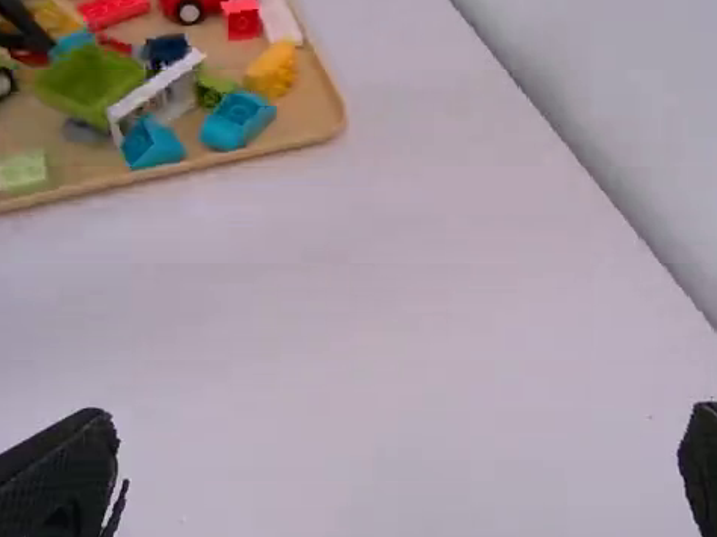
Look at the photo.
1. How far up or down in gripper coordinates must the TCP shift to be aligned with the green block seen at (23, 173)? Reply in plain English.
In the gripper frame, the vertical correction needed to align with the green block seen at (23, 173) is 8.1 centimetres down.
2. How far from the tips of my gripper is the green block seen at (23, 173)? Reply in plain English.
The distance separating the green block seen at (23, 173) from the fingertips is 43.3 centimetres.
